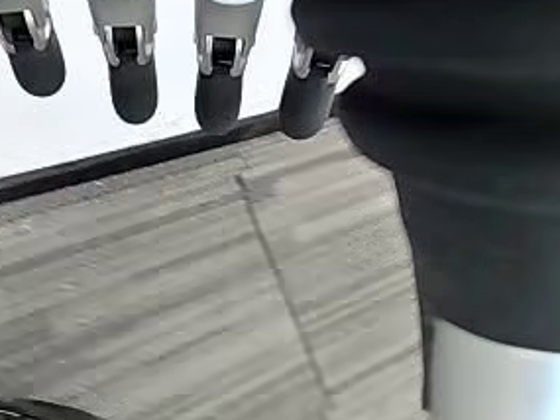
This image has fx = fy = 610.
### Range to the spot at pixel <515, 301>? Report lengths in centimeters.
It's roughly 6.9cm from the lens.

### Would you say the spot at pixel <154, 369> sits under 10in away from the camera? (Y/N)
N

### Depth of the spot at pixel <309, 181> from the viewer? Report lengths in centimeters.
82.7cm or so.

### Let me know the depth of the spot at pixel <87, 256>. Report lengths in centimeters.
Somewhere near 63.7cm.

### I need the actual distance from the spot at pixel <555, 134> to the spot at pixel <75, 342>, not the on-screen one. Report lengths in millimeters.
It comes to 609mm.

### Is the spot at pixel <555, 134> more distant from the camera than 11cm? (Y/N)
N

